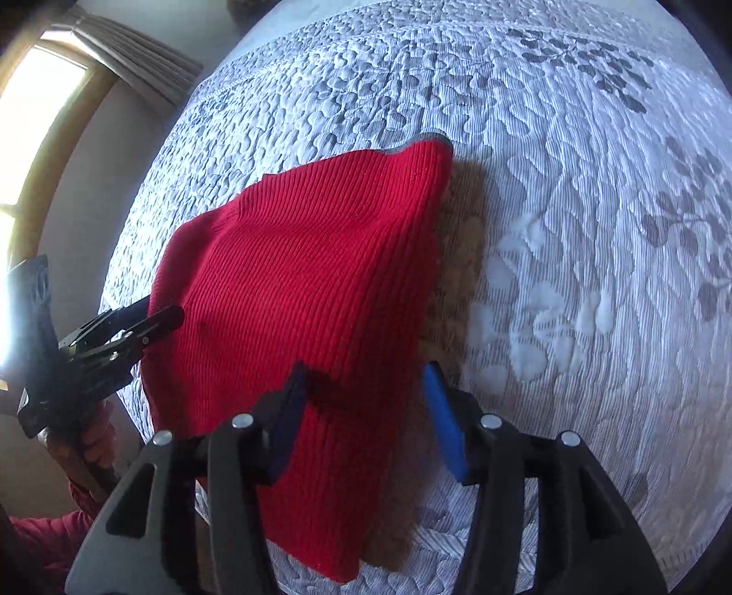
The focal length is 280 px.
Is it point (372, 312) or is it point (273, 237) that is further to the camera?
point (273, 237)

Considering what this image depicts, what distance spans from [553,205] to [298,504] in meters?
0.23

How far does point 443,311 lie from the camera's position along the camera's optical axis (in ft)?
0.50

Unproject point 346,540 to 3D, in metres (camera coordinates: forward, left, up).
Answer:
(0.115, 0.011, -0.134)

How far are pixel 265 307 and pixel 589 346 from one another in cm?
18.4

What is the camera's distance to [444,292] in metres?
0.15

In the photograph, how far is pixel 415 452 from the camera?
136 millimetres

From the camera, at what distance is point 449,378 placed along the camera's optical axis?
5.61 inches

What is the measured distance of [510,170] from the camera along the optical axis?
157mm

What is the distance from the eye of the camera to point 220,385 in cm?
16.0

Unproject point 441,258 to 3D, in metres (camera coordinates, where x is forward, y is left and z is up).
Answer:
(0.161, -0.044, 0.025)

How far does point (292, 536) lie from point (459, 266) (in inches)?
7.42

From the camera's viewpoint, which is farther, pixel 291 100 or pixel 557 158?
pixel 291 100

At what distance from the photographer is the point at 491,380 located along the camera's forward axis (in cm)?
13.3

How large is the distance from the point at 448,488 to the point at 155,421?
236 mm

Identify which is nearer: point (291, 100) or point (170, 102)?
point (291, 100)

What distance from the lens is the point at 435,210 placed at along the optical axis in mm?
145
